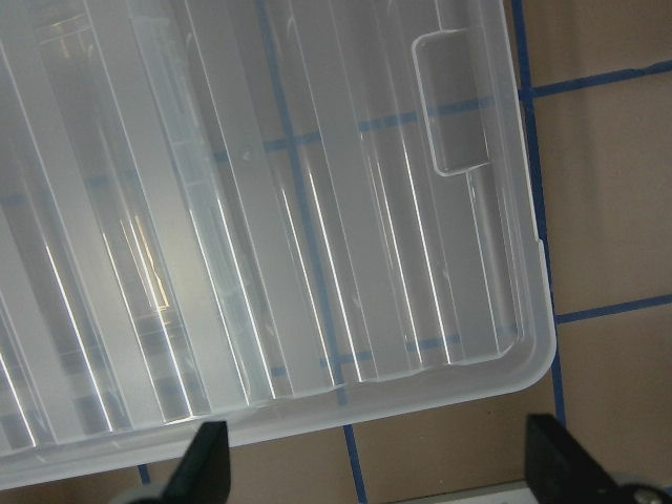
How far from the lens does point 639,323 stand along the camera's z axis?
0.533 metres

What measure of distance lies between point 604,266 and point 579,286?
33mm

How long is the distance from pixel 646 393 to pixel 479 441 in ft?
0.643

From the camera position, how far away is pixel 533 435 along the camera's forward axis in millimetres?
139

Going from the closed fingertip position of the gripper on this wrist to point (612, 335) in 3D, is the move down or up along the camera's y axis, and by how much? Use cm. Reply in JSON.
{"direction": "down", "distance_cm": 3.4}

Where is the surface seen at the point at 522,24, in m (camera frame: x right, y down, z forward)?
(0.177, -0.219, 0.468)

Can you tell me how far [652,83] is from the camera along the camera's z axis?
0.479m

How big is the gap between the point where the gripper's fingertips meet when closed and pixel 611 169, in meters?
0.453

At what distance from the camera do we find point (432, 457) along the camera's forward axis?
568 millimetres

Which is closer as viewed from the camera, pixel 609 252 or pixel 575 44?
pixel 575 44

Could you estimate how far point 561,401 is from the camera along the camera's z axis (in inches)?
21.79

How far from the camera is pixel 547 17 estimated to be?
466mm

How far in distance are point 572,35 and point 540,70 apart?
44mm

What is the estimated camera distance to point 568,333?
0.536 m

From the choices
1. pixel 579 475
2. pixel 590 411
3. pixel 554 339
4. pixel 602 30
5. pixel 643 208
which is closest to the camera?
pixel 579 475

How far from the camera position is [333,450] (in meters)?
0.566

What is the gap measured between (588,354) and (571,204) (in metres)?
0.171

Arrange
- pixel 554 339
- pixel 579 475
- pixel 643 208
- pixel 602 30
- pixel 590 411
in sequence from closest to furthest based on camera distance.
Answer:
pixel 579 475, pixel 554 339, pixel 602 30, pixel 643 208, pixel 590 411

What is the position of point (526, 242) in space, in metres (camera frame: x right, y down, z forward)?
(0.125, -0.007, 0.325)

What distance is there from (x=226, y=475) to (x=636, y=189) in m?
0.512

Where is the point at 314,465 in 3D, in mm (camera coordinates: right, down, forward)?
(-28, 249, 570)

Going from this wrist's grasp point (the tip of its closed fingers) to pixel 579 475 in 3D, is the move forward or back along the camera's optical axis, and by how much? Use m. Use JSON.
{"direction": "back", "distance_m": 0.047}

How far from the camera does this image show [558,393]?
55.1 cm

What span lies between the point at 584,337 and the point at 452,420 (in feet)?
0.568

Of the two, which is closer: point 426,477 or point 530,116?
point 530,116

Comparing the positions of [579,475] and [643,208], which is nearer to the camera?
[579,475]

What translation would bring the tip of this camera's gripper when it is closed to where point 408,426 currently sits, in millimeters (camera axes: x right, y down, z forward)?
(69, 143, 400)
